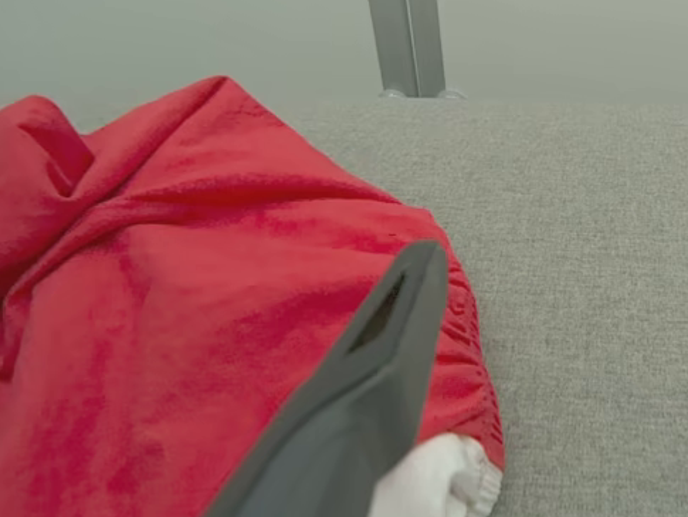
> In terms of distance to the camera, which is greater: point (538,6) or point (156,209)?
point (538,6)
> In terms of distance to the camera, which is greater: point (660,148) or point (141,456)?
point (660,148)
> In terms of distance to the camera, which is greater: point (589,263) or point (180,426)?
point (589,263)
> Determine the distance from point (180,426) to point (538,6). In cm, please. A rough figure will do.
59
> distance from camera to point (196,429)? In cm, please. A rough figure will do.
22
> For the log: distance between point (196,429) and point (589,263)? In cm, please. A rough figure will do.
16
